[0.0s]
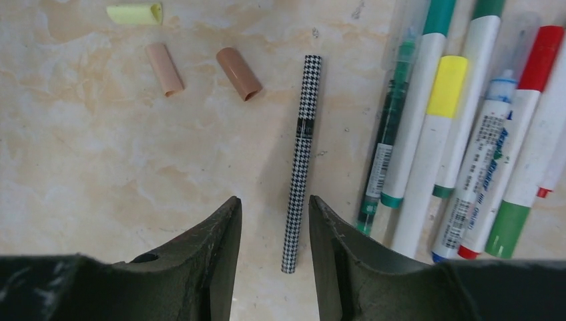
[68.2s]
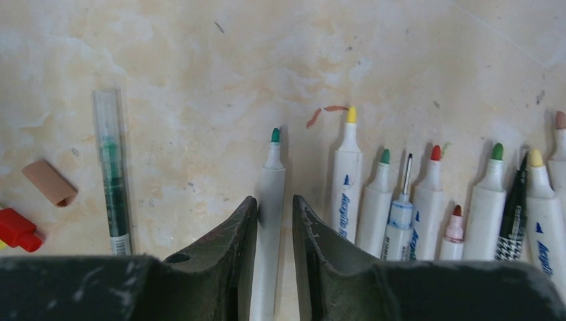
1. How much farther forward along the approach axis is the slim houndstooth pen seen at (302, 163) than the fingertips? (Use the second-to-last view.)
About 2.6 centimetres.
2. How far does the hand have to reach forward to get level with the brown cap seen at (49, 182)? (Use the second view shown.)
About 2.0 centimetres.
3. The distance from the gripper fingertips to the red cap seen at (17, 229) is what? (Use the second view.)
About 16.6 centimetres.
